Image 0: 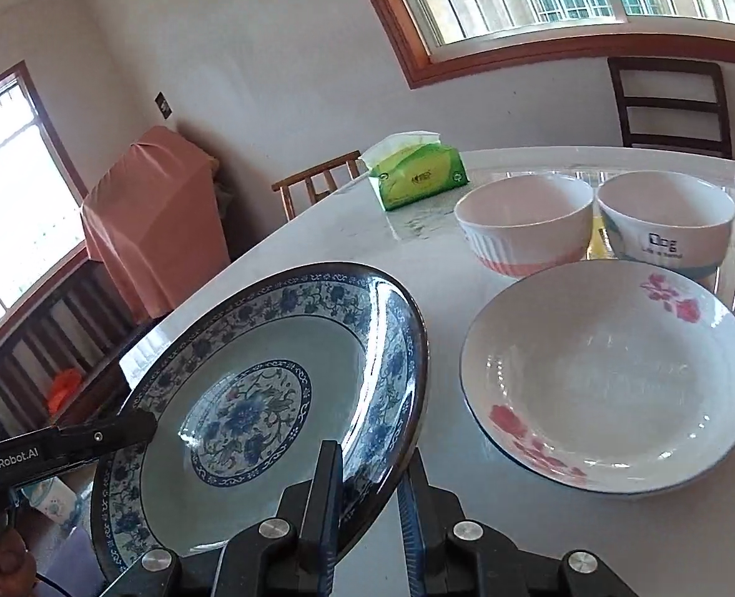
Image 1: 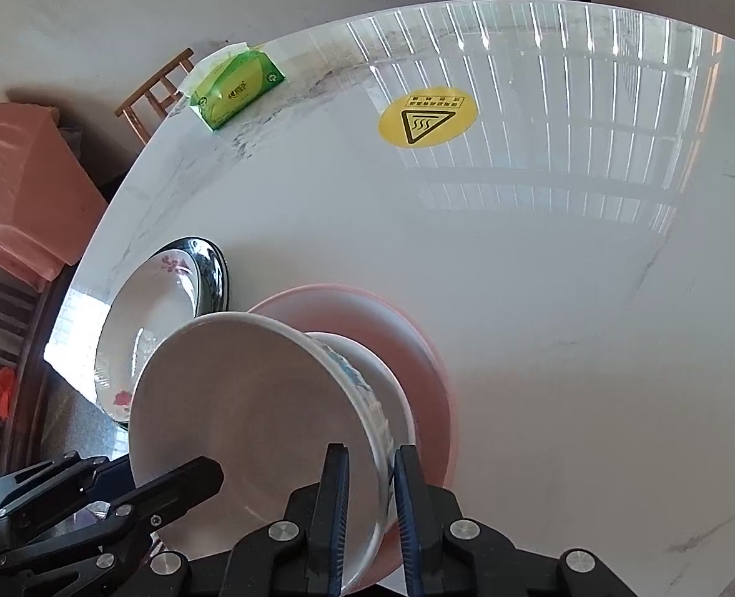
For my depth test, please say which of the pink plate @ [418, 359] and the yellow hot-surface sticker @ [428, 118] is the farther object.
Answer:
That would be the yellow hot-surface sticker.
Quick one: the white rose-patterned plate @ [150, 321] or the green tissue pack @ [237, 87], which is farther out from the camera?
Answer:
The green tissue pack is further away.
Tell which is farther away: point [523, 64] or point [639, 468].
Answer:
That would be point [523, 64].
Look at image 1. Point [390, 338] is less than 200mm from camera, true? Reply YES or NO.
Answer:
YES
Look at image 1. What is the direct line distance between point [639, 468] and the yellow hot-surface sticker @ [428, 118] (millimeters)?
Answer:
Looks like 324mm.
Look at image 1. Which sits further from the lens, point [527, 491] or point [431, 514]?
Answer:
It's point [527, 491].
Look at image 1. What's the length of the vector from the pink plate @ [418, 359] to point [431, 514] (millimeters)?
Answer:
Looks like 84mm.
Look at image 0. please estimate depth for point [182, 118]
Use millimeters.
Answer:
2170mm from the camera.
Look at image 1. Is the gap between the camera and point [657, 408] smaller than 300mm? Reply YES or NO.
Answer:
YES
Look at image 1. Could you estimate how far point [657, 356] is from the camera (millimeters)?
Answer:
Looks like 178mm.
